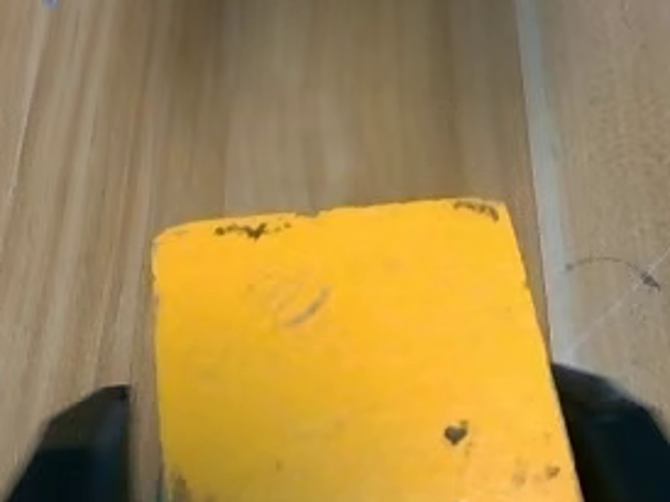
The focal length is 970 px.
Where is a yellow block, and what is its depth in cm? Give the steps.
Position in the image: (358, 402)
Opposite edges: (159, 432), (553, 393)
Size in the image = √((553 − 159)² + (432 − 393)²) = 396 px
Actual size ≈ 4.1 cm
Depth = focal length × actual size ÷ size in the image = 970 × 4.1 ÷ 396 = 10.0 cm
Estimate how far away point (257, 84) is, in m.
0.274
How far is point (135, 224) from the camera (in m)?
0.254
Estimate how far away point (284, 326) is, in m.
0.106
